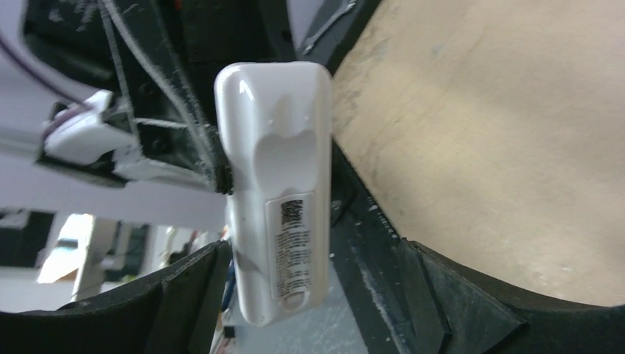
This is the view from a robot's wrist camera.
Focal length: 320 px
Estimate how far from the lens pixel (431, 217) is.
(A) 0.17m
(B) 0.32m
B
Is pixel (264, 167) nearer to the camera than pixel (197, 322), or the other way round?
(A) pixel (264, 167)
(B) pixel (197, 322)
B
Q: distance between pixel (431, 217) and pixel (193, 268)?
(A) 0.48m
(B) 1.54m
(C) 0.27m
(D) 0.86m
C
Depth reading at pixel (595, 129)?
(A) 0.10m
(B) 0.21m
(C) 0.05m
B
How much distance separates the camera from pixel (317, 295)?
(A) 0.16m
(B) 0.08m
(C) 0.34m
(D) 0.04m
A
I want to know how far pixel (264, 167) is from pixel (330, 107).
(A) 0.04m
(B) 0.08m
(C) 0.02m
A
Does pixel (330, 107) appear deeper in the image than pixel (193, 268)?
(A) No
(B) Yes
B
